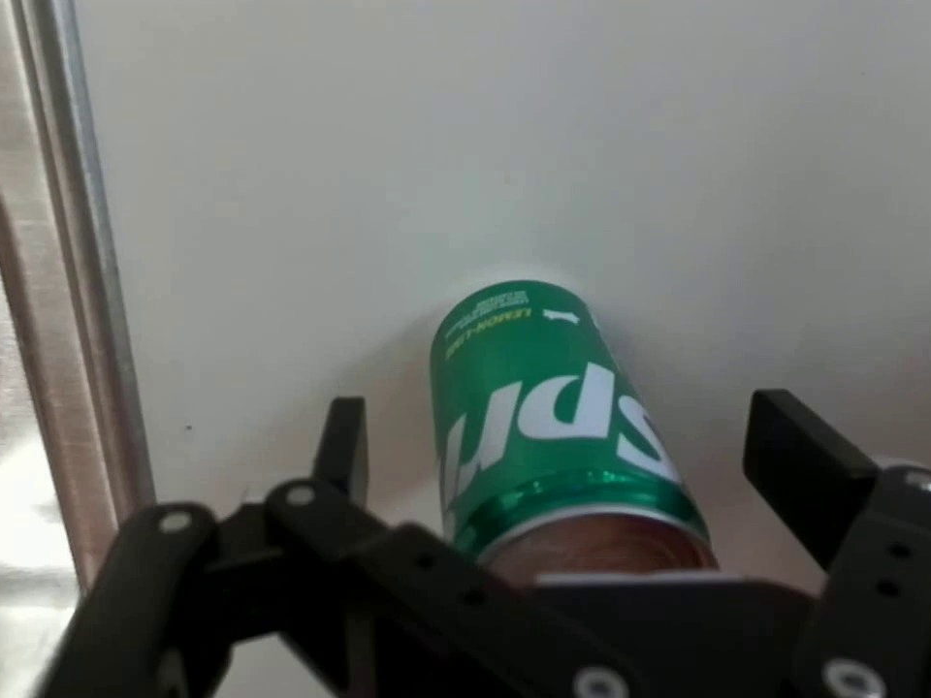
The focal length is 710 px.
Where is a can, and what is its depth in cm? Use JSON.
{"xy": [553, 454], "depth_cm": 14.7}
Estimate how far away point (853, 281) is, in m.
0.224
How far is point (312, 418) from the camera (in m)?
0.245
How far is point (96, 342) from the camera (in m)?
0.226
